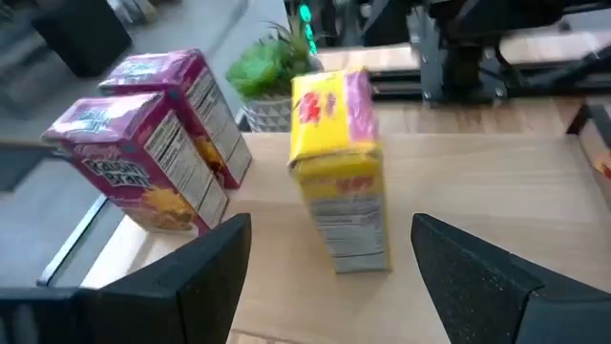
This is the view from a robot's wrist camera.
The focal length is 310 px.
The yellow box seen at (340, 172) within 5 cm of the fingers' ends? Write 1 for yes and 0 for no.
1
